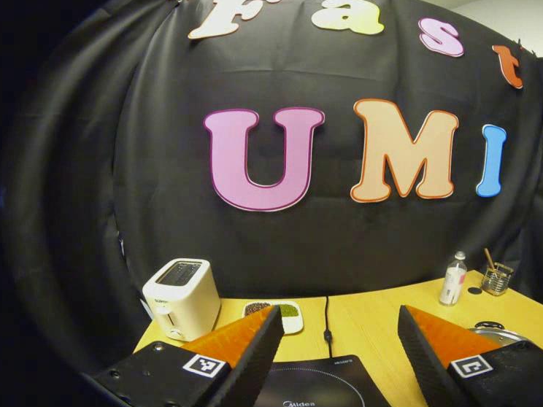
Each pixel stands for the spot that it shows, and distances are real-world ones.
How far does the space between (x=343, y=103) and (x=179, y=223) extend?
583mm

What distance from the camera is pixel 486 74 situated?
1.357ft

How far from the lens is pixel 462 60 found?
42.5cm

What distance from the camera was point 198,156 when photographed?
604 millimetres

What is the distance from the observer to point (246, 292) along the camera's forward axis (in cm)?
68.3

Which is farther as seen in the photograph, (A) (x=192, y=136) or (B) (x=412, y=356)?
(A) (x=192, y=136)

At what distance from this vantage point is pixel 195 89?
0.563 m

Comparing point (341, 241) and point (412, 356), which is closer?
point (412, 356)

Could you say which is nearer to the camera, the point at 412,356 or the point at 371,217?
the point at 412,356

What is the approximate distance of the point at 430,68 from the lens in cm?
45.4

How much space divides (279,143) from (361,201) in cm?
27.0

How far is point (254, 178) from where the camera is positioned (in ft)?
1.950

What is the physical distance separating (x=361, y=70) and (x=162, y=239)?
79.5cm

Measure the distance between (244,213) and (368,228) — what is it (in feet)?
1.110

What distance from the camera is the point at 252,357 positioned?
0.292 feet

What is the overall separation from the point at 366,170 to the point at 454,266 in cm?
37.7

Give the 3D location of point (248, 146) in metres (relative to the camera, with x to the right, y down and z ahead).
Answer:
(-0.064, -0.161, 0.574)

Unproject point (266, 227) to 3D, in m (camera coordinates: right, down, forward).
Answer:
(-0.014, 0.071, 0.619)

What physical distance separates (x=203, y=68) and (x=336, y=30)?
15.54 inches

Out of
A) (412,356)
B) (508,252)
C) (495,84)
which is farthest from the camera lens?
(508,252)

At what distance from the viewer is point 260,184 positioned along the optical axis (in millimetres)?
596

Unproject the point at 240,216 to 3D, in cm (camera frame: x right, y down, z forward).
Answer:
(-8.5, 3.8, 62.3)

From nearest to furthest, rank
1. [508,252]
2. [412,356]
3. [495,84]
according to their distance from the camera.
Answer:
[412,356] < [495,84] < [508,252]
